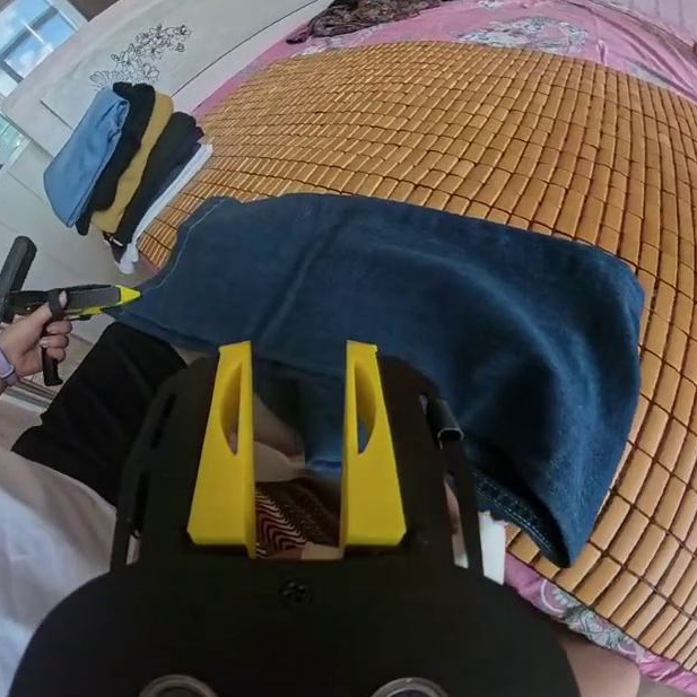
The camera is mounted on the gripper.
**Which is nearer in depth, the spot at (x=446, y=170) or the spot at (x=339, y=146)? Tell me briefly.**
The spot at (x=446, y=170), I think.

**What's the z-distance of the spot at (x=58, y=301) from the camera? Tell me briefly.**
Depth: 24.3 cm.

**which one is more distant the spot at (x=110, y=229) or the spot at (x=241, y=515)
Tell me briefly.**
The spot at (x=110, y=229) is further away.

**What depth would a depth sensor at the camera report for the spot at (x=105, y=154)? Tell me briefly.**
About 39.8 cm.

